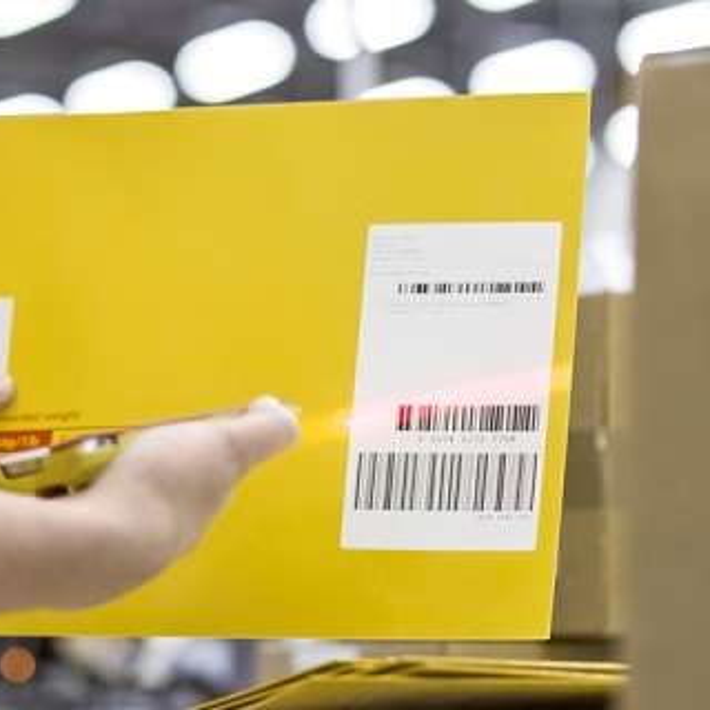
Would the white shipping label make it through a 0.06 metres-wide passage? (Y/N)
N

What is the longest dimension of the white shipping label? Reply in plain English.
0.169 metres end to end.

